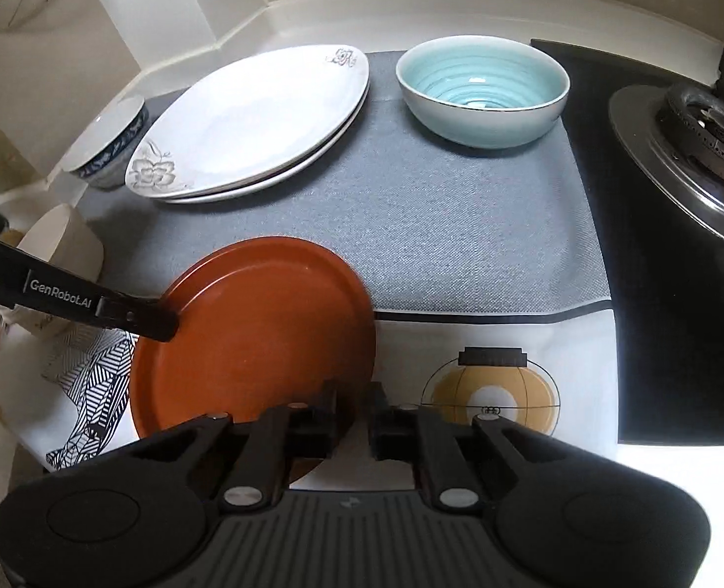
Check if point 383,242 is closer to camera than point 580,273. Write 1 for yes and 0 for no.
0
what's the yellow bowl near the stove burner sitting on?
the bowl near the burner is actually light blue, and it's sitting on a grey mat.
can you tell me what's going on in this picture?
a gripper is at a reddish-brown plate on a kitchen counter, with other dishes on a grey mat and a gas stove off to the right.
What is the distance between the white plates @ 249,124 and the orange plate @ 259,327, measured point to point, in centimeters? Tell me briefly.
It's about 21.1 cm.
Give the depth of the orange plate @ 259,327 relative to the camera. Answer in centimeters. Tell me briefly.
The camera is 18.0 cm from the orange plate @ 259,327.
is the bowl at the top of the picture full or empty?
it looks empty
